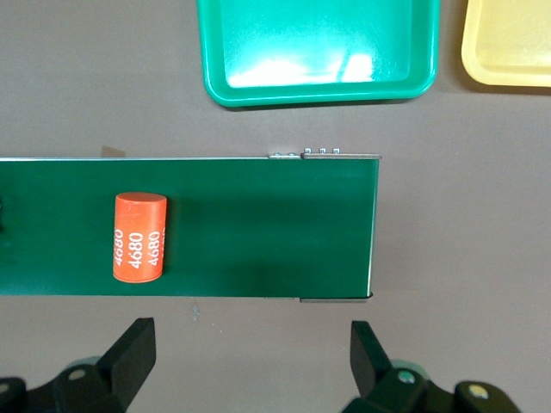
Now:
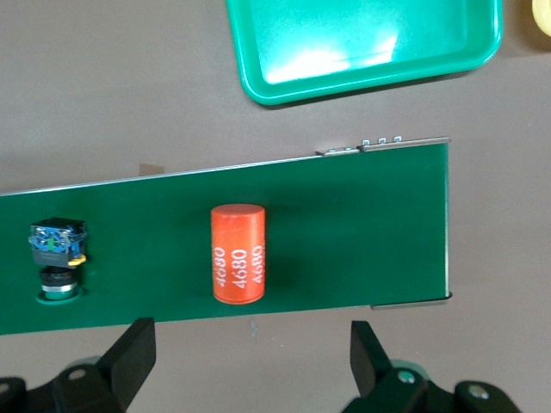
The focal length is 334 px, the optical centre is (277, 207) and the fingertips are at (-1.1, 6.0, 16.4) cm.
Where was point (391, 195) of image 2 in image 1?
[323, 200]
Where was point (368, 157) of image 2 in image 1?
[305, 163]
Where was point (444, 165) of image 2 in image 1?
[374, 179]
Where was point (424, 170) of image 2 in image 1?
[356, 182]
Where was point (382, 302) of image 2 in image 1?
[308, 294]
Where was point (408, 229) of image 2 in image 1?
[336, 232]
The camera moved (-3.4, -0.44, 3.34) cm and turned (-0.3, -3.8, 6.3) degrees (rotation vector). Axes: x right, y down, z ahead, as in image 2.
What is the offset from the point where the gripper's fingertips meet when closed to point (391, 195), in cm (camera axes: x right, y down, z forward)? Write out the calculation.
Same point in image 1: (323, 200)
Lens distortion: small
Without the rotation = (323, 200) rotated by (0.3, 3.8, -6.3) degrees = (345, 192)
Shift in x = 345 - 391 = -46 px
Pixels from centre = 345 - 277 = 68 px
Depth = (focal length * move right - pixels from centre * move ahead) / shift = (334 * (-3.4) - 68 * 3.34) / (-46) = (-1135.6 - 227.12) / (-46) = -1362.72 / (-46) = 29.6 cm
Right of the camera = (x - centre x) * depth / focal length = (391 - 277) * 29.6 / 334 = 10.1 cm
Down from the camera = (y - centre y) * depth / focal length = (195 - 207) * 29.6 / 334 = -1.1 cm
Offset = (right, down, depth) - fingertips = (10.1, -1.1, 29.6) - (-1.1, 6.0, 16.4) = (11.2, -7.1, 13.2) cm
Between the fingers? no
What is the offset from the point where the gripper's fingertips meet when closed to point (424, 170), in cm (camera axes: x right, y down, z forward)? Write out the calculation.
Same point in image 1: (356, 182)
Lens distortion: small
Without the rotation = (356, 182) rotated by (0.3, 3.8, -6.3) degrees = (376, 170)
Shift in x = 376 - 424 = -48 px
Pixels from centre = 376 - 277 = 99 px
Depth = (focal length * move right - pixels from centre * move ahead) / shift = (334 * (-3.4) - 99 * 3.34) / (-48) = (-1135.6 - 330.66) / (-48) = -1466.26 / (-48) = 30.5 cm
Right of the camera = (x - centre x) * depth / focal length = (424 - 277) * 30.5 / 334 = 13.4 cm
Down from the camera = (y - centre y) * depth / focal length = (170 - 207) * 30.5 / 334 = -3.4 cm
Offset = (right, down, depth) - fingertips = (13.4, -3.4, 30.5) - (-1.1, 6.0, 16.4) = (14.5, -9.4, 14.1) cm
Between the fingers? no
